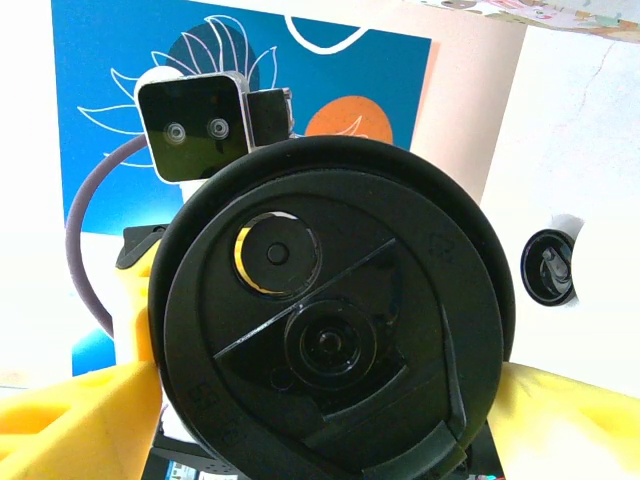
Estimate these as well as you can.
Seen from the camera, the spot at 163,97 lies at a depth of 0.159 meters.
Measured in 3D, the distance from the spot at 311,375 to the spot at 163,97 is 0.128 meters.
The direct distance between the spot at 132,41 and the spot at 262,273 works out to 0.700 meters.
